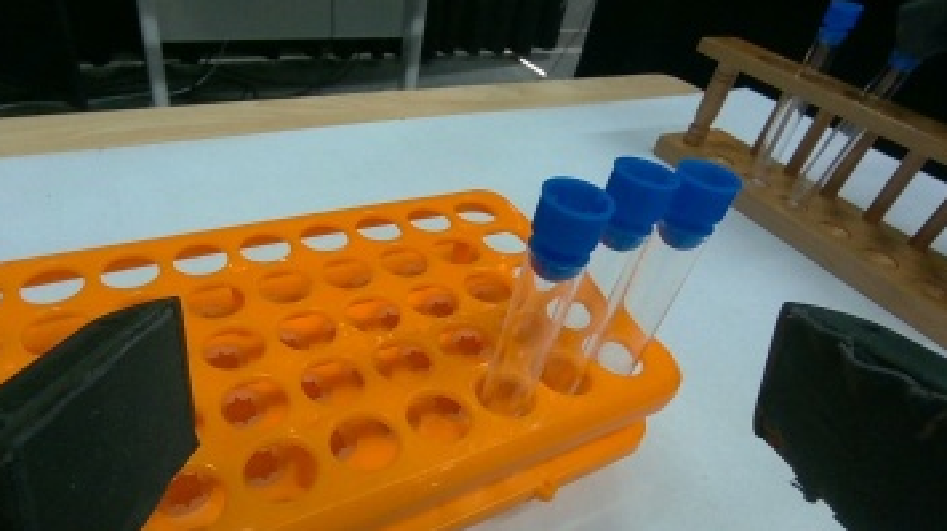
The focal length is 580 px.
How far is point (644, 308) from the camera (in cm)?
17.0
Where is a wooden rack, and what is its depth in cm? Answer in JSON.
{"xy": [886, 262], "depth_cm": 33.3}
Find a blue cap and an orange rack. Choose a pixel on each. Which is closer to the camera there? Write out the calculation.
Blue cap: at (574, 204), depth ≈ 13.0 cm
Orange rack: at (353, 460), depth ≈ 15.6 cm
Comparison: 13.0 < 15.6
Answer: blue cap
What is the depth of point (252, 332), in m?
0.178
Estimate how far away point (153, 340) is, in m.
0.075
